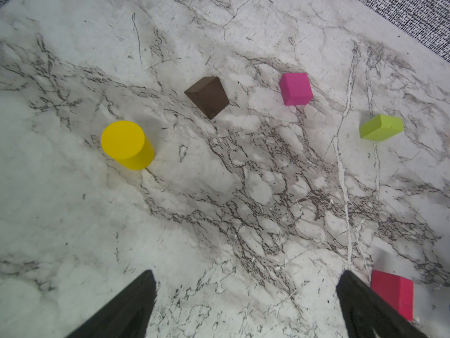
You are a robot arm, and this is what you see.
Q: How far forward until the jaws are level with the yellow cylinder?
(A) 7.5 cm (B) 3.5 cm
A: A
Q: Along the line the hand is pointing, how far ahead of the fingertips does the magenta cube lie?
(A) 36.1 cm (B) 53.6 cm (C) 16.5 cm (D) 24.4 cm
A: C
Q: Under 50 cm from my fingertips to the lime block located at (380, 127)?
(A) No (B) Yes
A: B
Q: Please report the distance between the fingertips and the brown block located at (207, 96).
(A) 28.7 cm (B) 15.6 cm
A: B
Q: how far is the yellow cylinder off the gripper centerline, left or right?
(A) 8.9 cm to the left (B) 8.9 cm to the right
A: A
